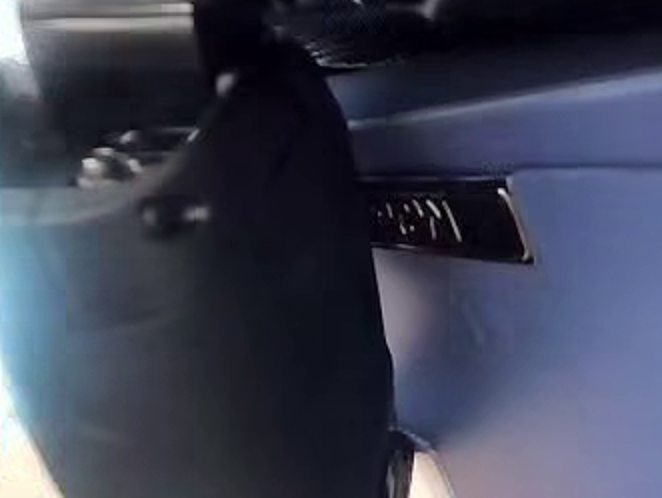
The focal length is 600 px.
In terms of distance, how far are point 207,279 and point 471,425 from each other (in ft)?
0.183

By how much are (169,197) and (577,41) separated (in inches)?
1.68

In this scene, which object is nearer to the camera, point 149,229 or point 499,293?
point 149,229

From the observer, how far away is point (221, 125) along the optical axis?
0.183ft

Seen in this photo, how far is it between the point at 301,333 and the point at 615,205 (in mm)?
35

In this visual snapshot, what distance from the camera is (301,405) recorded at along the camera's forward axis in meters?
0.068

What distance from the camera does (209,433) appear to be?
6.5cm

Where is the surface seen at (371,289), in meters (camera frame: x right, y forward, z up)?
(0.005, 0.075, -0.005)

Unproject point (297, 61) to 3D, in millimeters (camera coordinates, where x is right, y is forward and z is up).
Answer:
(-3, 64, 20)

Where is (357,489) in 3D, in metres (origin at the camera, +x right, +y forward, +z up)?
(0.004, 0.078, -0.029)

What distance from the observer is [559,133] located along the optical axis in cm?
5.8

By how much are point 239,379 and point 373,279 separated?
21 millimetres

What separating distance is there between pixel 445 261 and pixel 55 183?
0.044 meters

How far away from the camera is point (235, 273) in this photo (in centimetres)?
5.8

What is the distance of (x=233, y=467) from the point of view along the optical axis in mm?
67

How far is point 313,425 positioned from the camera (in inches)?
2.76

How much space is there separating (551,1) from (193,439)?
0.056 metres

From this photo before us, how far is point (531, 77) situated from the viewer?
59mm

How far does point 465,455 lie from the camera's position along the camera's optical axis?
101 mm
